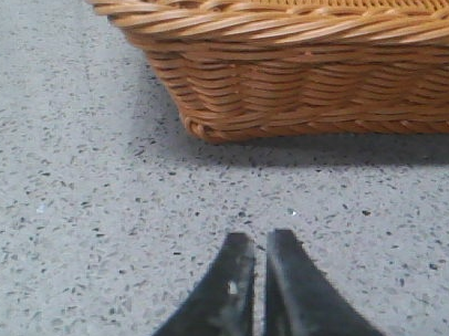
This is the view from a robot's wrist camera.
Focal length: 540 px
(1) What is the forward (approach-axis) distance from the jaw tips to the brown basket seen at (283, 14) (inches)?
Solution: 2.9 in
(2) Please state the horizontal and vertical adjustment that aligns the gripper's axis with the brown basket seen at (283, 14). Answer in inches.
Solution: right: 0.4 in / up: 1.9 in
